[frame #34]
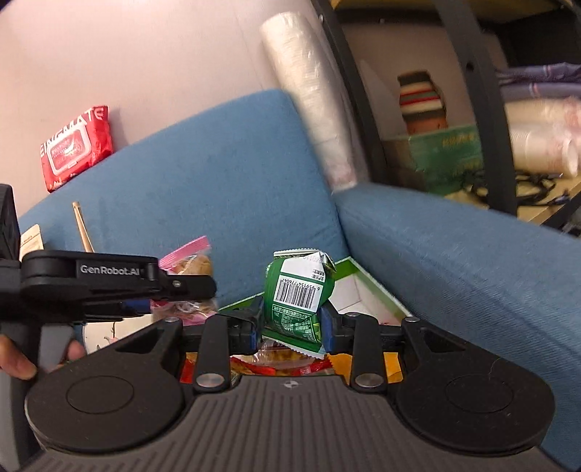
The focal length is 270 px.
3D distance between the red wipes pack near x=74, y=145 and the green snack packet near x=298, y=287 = 18 in.
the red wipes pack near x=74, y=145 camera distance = 13 in.
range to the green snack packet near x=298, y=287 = 5 in.
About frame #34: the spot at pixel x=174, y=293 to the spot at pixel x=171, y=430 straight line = 5 in.
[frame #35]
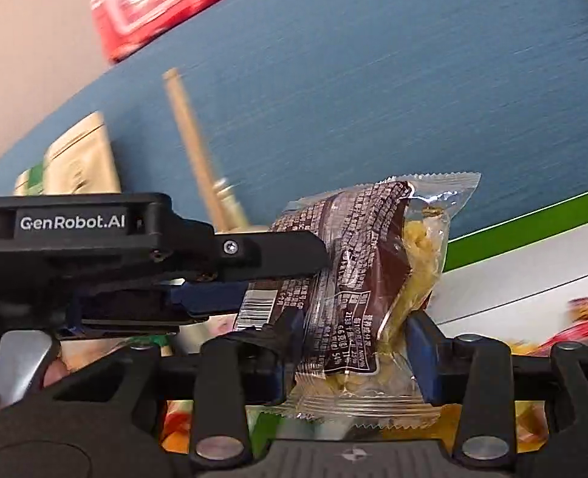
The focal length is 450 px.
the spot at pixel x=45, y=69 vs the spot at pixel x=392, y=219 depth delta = 15 in.
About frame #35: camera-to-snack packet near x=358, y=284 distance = 6 in.
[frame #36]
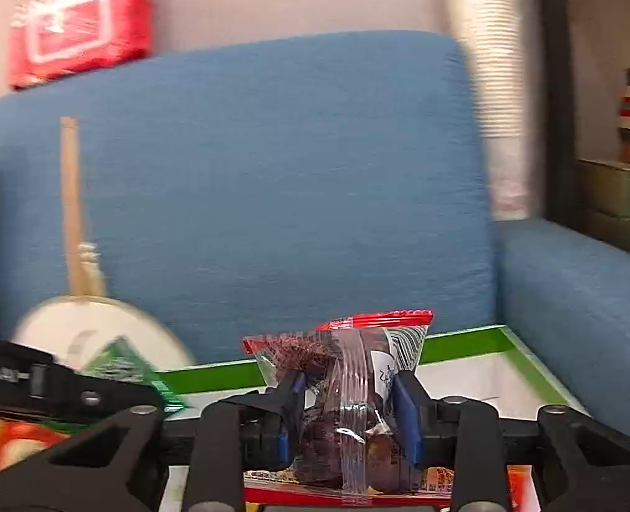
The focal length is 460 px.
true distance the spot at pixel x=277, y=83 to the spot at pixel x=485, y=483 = 14 in.
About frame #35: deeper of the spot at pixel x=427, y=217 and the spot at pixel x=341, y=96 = The spot at pixel x=341, y=96.
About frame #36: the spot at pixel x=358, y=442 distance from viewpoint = 5 in.
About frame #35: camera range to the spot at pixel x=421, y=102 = 12 in.
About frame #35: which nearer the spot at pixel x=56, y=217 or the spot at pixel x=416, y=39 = The spot at pixel x=56, y=217.
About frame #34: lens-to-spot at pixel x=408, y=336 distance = 3 in.
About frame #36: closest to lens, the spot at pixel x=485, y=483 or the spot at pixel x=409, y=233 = The spot at pixel x=485, y=483.
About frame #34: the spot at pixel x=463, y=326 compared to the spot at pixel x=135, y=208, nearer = The spot at pixel x=463, y=326.
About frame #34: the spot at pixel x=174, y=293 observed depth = 6 in.
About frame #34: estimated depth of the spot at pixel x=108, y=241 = 13 in.
